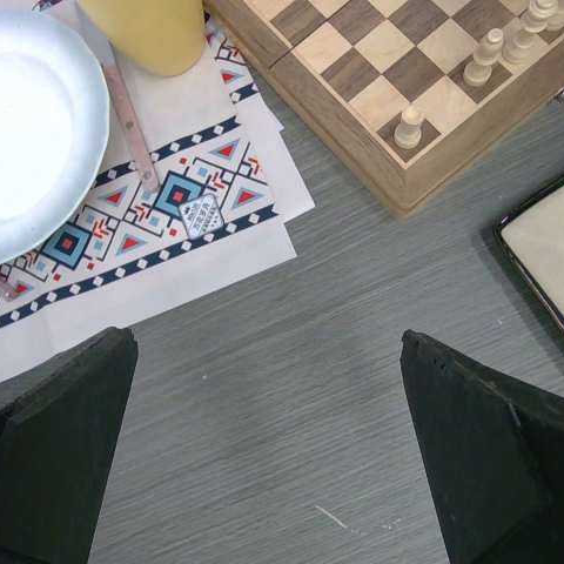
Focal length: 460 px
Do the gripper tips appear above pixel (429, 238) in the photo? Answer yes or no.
No.

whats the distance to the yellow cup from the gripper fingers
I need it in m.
0.260

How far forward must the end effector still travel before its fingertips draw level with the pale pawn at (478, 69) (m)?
0.211

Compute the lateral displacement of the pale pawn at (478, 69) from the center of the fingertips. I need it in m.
right by 0.134

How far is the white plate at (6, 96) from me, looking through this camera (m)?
0.369

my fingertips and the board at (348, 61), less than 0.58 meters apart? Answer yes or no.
Yes.

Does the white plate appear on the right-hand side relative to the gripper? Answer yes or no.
No.

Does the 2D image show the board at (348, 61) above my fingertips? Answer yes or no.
Yes.

